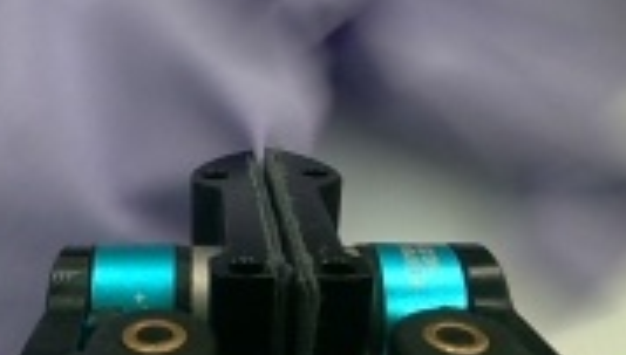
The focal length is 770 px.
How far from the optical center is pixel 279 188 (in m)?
0.112

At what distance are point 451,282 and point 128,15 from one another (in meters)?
0.113

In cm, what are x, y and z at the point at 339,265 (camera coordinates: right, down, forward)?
(0.3, 1.0, 8.8)

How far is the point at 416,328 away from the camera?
78mm

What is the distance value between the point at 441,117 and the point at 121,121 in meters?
0.087

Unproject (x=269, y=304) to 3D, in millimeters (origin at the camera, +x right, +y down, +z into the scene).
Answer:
(-5, 14, 84)

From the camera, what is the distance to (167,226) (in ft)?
0.506

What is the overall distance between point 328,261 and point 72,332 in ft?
0.098

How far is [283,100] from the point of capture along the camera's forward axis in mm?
180

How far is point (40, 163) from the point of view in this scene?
0.152 metres

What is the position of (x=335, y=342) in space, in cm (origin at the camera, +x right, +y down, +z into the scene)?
(0.2, 1.8, 8.6)

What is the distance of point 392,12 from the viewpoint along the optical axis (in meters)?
0.218

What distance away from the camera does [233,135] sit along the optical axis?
168 mm

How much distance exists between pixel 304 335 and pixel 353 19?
13.9 centimetres

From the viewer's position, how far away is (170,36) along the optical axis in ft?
0.574

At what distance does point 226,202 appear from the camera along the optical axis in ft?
0.347
